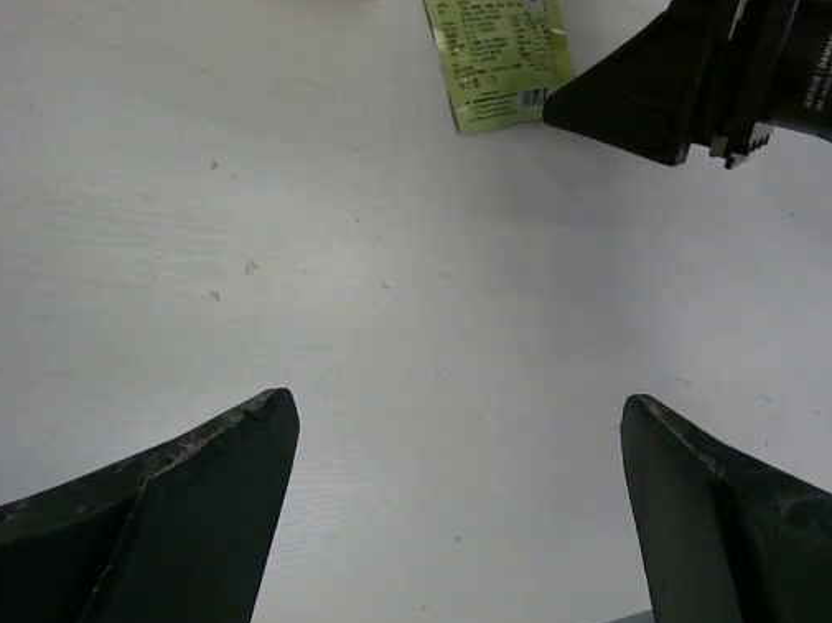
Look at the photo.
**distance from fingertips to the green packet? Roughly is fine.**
28 cm

